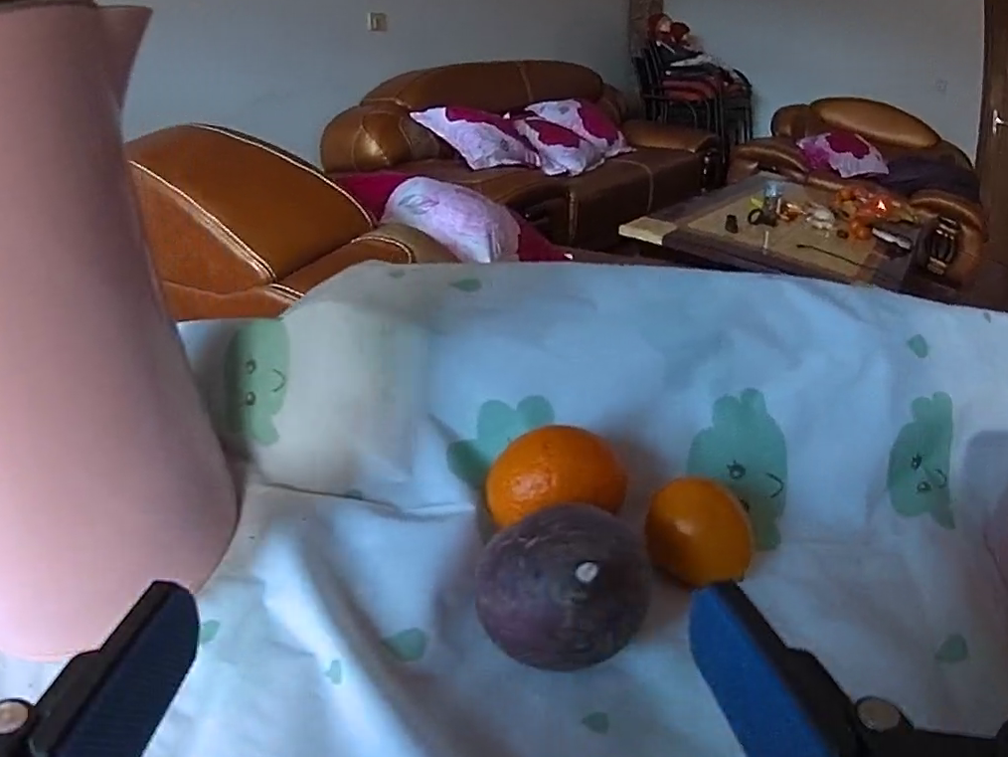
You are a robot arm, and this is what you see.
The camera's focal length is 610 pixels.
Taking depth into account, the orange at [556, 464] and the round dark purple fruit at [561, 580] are 5.2 cm apart.
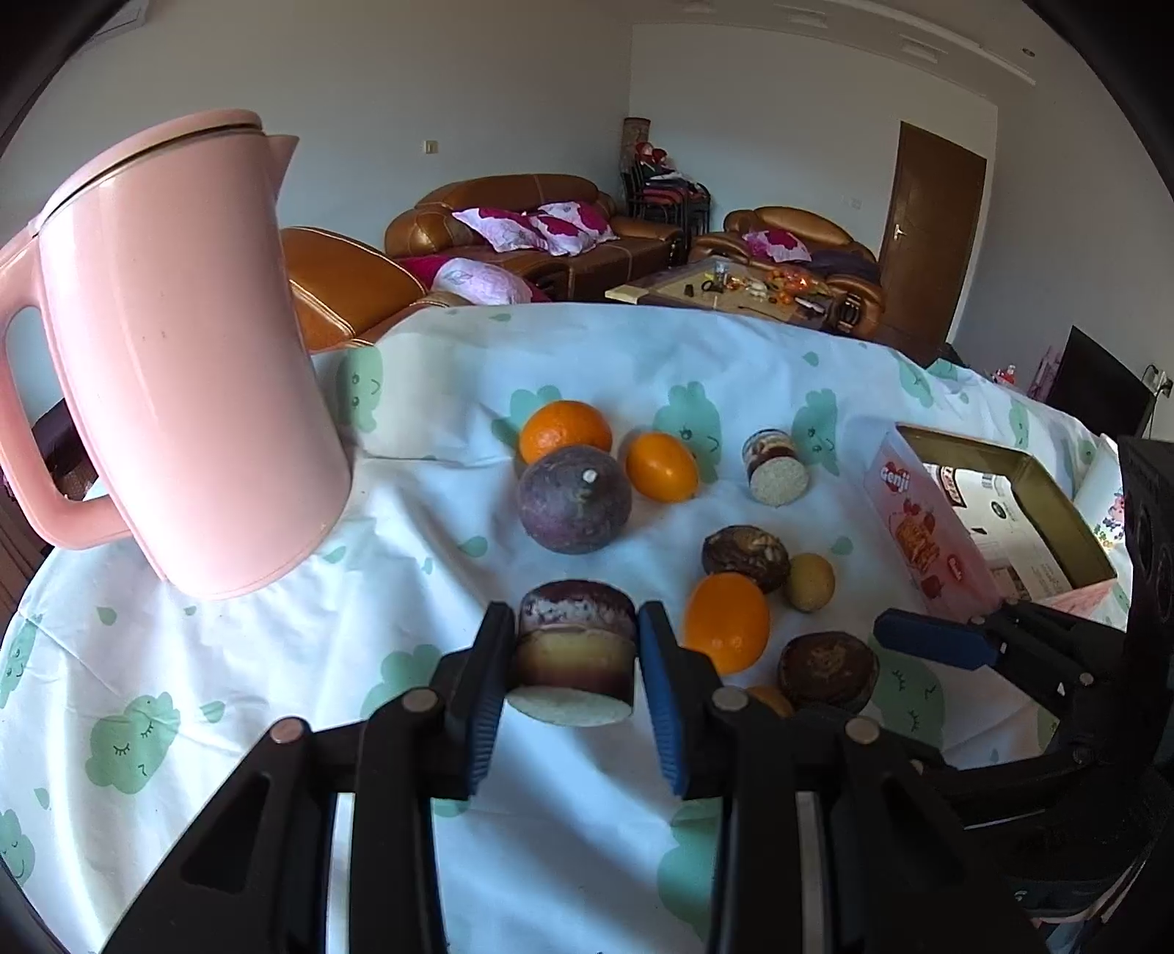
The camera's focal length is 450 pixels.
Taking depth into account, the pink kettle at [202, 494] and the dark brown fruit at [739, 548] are 23.7 cm apart.
